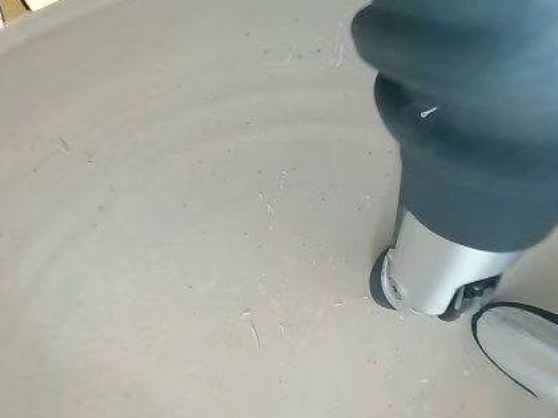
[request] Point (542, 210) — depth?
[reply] About 2.5 inches from the camera.
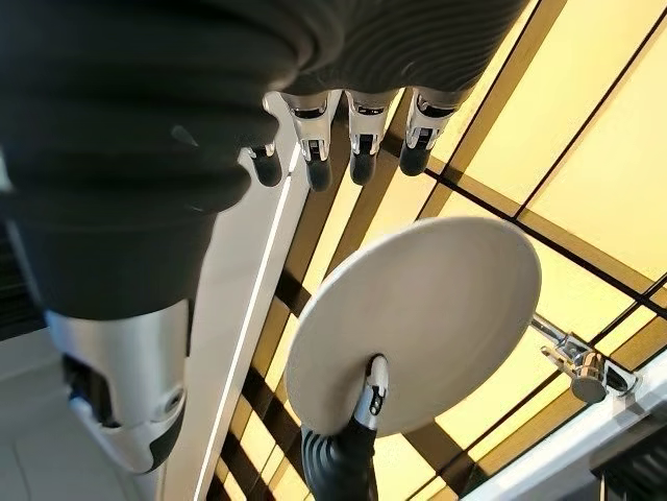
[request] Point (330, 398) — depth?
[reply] About 9.9 inches from the camera.
